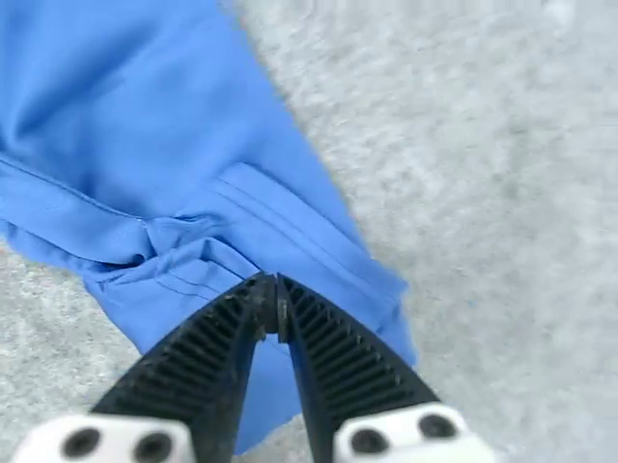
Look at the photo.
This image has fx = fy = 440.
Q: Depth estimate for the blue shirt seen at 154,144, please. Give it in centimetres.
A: ~19.5 centimetres
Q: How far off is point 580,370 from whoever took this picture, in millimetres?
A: ~275 millimetres
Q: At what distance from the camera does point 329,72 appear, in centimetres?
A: ~19.9 centimetres
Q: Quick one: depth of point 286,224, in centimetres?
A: ~21.1 centimetres
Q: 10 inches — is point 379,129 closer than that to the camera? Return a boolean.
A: true
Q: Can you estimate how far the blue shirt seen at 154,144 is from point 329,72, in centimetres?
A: ~8.5 centimetres
